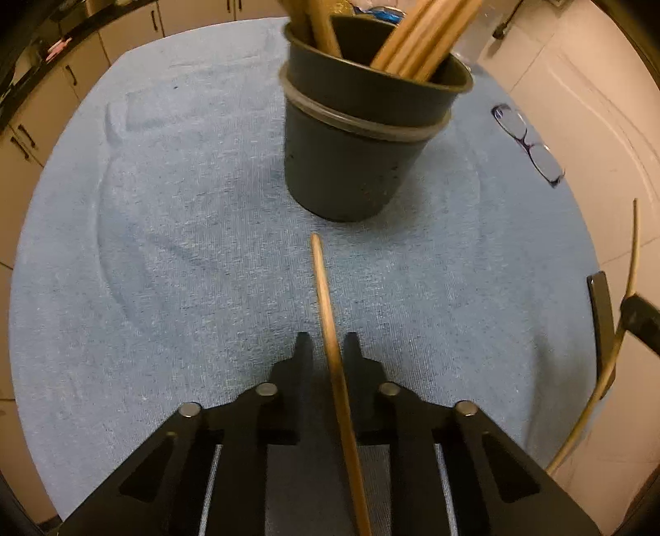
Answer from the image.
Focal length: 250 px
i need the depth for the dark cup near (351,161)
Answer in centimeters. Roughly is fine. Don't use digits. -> Ten centimetres.
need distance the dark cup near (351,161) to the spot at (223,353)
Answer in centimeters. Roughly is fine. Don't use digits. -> Eleven centimetres.
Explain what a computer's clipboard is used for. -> The clipboard temporarily holds copied or cut data so it can be pasted elsewhere.
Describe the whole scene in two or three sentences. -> A black two-fingered gripper reaches over a round table covered with a blue cloth, with a thin wooden stick between its fingers. Two stacked dark grey cups holding more wooden sticks stand near the top, and a pair of glasses lies to the right. Cabinets and a pale tiled floor are visible around the table.
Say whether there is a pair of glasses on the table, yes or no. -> Yes, a pair of glasses is on the table.
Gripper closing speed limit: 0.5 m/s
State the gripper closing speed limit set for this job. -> 0.5 m/s
